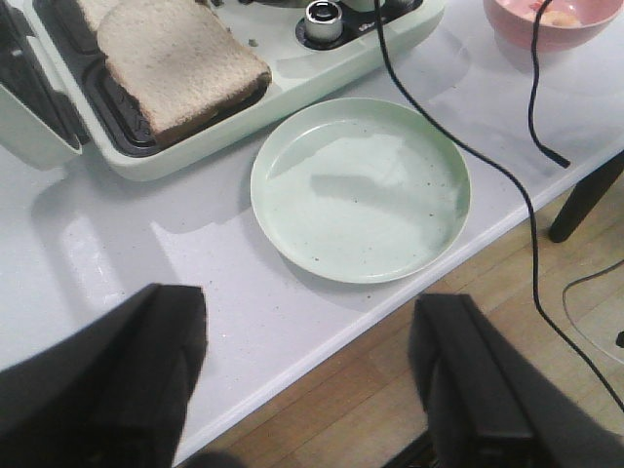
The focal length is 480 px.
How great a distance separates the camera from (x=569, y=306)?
116.2 centimetres

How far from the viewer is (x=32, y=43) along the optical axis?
1.354 ft

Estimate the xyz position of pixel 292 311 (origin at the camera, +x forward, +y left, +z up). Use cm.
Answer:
(37.2, 1.5, -7.7)

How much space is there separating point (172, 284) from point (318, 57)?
9.13 inches

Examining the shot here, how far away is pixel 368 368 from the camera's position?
42.90 inches

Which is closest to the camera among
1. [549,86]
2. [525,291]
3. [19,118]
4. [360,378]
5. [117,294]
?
[19,118]

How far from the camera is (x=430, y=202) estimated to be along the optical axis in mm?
410

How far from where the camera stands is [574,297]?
1.17m

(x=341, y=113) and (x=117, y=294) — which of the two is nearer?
(x=117, y=294)

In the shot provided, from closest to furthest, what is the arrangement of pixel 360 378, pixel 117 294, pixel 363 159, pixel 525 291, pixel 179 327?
pixel 179 327, pixel 117 294, pixel 363 159, pixel 360 378, pixel 525 291

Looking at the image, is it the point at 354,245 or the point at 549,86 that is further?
the point at 549,86

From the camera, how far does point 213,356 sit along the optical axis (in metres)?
0.36

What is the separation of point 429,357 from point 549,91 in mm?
456

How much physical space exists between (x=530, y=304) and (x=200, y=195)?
1.00 meters

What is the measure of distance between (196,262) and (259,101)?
0.472ft

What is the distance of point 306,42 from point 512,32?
0.20 m

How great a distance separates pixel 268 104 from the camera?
406mm

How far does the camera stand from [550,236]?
124.4 centimetres

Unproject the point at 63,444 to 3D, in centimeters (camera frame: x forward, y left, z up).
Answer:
(7.0, 3.6, -3.4)

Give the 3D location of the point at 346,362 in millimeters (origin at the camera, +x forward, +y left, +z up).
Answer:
(1097, -77, -343)

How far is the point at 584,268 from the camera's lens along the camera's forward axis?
1207 millimetres

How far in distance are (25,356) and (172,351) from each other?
1.116ft

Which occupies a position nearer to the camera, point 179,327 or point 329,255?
point 179,327
